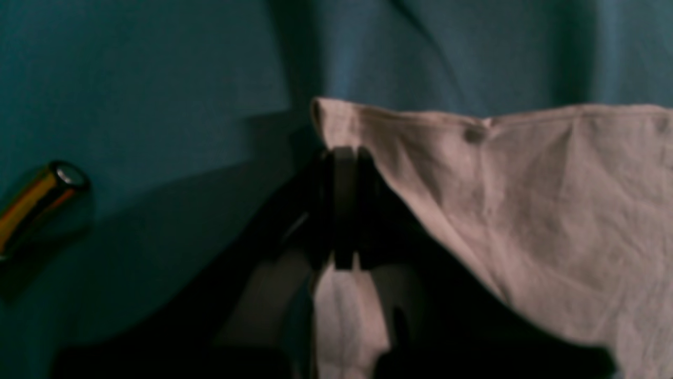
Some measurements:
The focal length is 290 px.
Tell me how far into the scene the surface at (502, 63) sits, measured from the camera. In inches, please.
approx. 4.4 in

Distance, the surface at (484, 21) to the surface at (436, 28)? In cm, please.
approx. 2.0 cm

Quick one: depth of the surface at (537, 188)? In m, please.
approx. 0.114 m

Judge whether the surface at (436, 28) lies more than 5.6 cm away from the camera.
yes

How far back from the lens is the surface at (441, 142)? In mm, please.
approx. 105 mm

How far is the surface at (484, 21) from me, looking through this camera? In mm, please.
approx. 109 mm

